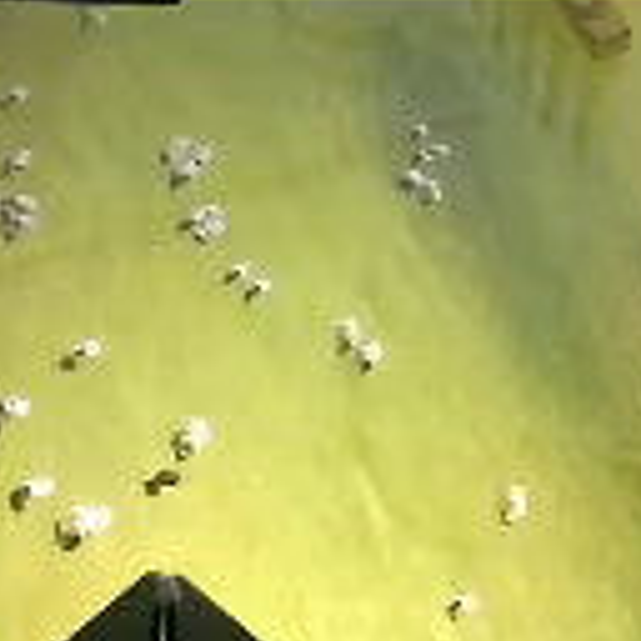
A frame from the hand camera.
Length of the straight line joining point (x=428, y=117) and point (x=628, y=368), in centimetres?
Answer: Approx. 19.5 centimetres.
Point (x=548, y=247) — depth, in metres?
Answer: Approx. 0.607 metres.
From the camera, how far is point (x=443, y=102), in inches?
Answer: Approx. 26.6 inches.
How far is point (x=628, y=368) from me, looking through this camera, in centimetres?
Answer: Approx. 55.6 centimetres.
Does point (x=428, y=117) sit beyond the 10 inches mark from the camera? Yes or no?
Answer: Yes.
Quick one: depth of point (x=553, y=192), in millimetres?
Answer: Approx. 626 millimetres.
